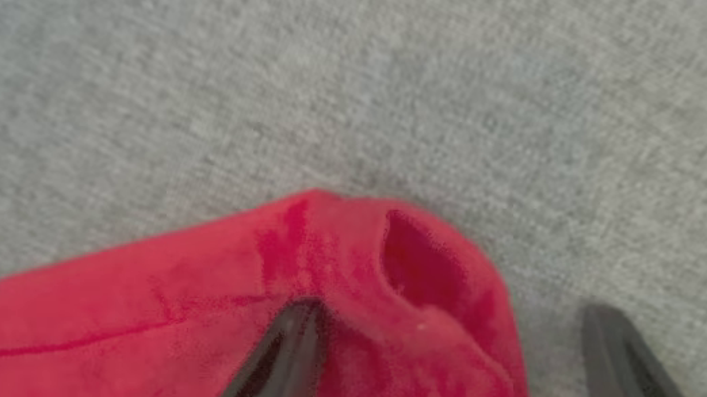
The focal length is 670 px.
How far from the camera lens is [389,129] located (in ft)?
0.307

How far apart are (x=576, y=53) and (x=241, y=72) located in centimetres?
4.6

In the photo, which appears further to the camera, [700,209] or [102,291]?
[102,291]

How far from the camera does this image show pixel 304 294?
3.90 inches

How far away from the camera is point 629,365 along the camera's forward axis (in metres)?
0.082

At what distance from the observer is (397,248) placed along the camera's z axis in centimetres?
9.4

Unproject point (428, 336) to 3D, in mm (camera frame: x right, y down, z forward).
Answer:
(11, 20, 92)

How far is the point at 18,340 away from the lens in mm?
111

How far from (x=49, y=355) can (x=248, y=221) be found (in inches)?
1.64

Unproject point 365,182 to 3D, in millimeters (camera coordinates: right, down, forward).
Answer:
(2, -2, 95)

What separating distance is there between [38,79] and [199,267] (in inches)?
1.45

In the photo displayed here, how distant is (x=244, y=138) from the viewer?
0.099m

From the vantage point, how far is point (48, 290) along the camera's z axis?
0.354 ft

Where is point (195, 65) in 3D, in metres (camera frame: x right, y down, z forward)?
(-0.022, -0.019, 0.099)

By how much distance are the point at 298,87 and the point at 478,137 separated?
1.03 inches

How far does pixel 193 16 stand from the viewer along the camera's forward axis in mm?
99

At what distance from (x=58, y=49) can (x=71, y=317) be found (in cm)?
4.1

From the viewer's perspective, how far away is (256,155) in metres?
0.098
